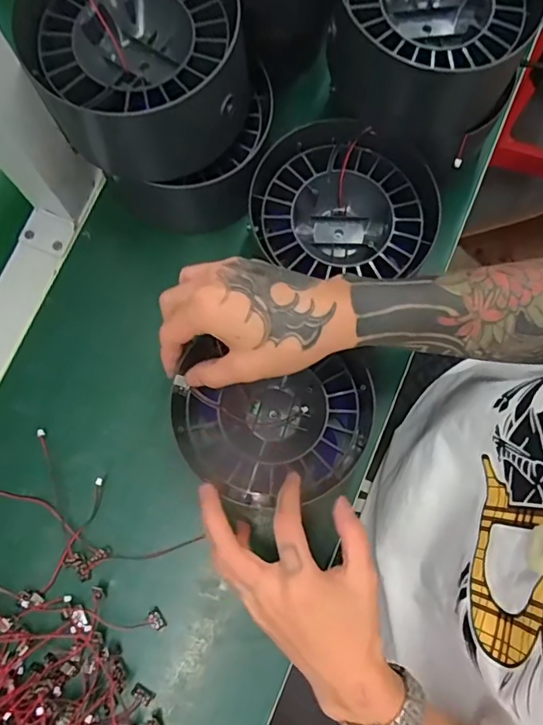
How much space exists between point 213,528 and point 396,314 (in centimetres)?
17.4

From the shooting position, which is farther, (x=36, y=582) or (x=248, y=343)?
(x=36, y=582)

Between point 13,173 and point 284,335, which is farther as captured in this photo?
point 13,173

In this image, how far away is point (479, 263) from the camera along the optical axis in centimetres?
125.9

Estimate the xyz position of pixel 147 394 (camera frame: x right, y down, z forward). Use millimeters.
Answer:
(-99, 28, 412)

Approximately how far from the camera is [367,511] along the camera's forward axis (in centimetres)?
53.0

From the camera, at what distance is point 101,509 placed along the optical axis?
1.268ft

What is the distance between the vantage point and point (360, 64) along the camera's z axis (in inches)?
15.53

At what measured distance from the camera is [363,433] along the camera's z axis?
356 millimetres

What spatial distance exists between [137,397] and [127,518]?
9.5 centimetres

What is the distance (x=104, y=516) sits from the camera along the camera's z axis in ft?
1.26

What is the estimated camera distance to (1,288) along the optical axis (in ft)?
1.48

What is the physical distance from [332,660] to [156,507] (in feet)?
0.57

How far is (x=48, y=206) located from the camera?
447mm

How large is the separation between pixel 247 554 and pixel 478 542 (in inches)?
6.36

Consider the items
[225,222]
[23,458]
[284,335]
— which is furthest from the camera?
[225,222]

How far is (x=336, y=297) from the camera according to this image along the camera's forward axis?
1.020 ft

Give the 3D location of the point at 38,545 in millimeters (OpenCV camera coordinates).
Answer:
(-176, 141, 379)

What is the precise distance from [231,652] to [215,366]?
0.22 metres

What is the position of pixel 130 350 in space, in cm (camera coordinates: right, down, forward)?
(-11.4, -0.7, 42.3)

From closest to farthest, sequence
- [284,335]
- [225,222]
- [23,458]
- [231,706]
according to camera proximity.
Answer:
[284,335] → [231,706] → [23,458] → [225,222]

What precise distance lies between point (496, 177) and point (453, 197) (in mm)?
872

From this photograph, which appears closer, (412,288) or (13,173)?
(412,288)
